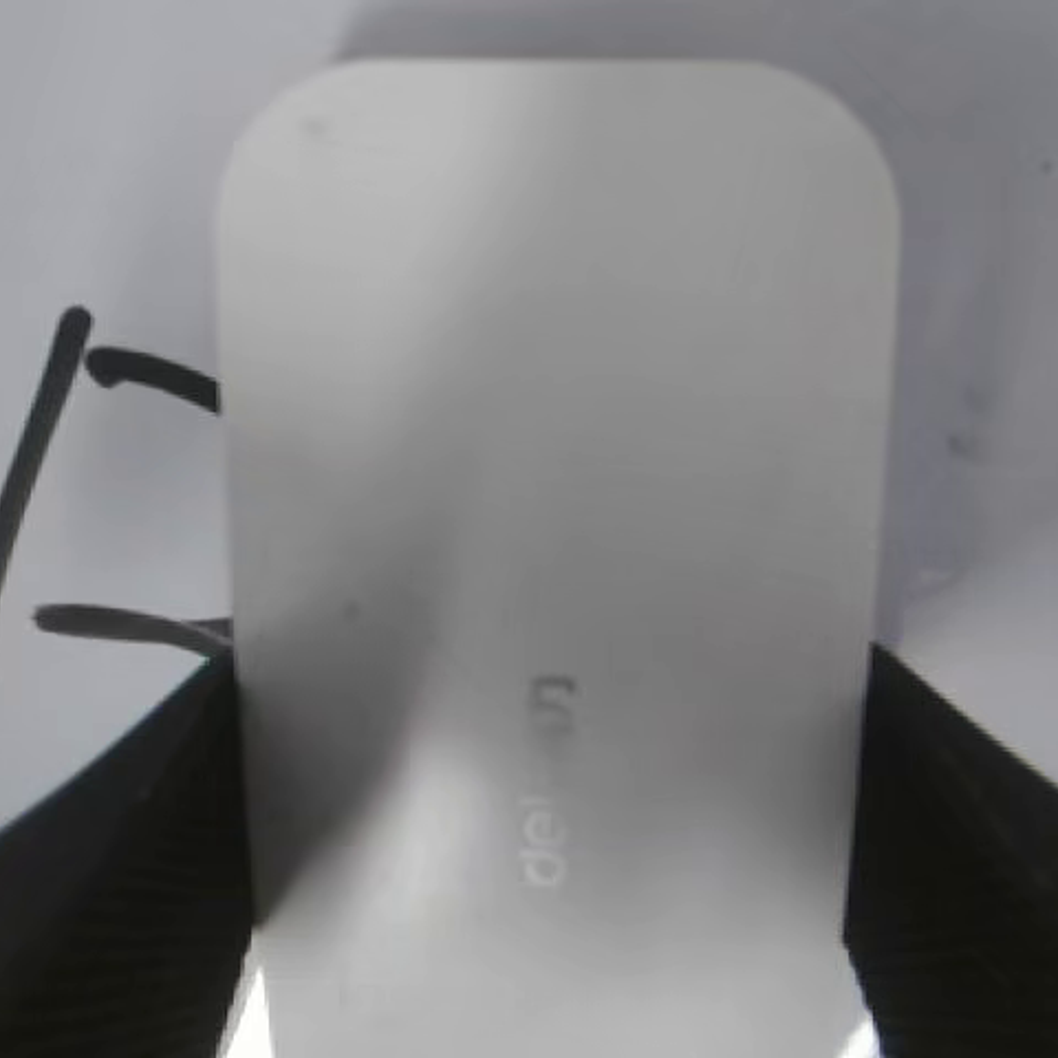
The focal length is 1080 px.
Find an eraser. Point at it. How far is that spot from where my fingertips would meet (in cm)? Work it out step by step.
Where the fingertips would meet: at (545, 715), depth: about 12.1 cm
Eraser: at (552, 552), depth: about 9.6 cm
Forward = object depth - fingertip depth = 9.6 - 12.1 = -2.5 cm
Right of the fingertips: about 0.1 cm
Down from the fingertips: about -2.0 cm
Distance = sqrt(forward^2 + right^2 + down^2) = sqrt((-2.5)^2 + 0.1^2 + (-2.0)^2) = 3.2 cm
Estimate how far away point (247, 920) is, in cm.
10.7
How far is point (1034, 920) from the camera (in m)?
0.072
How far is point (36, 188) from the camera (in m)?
0.131
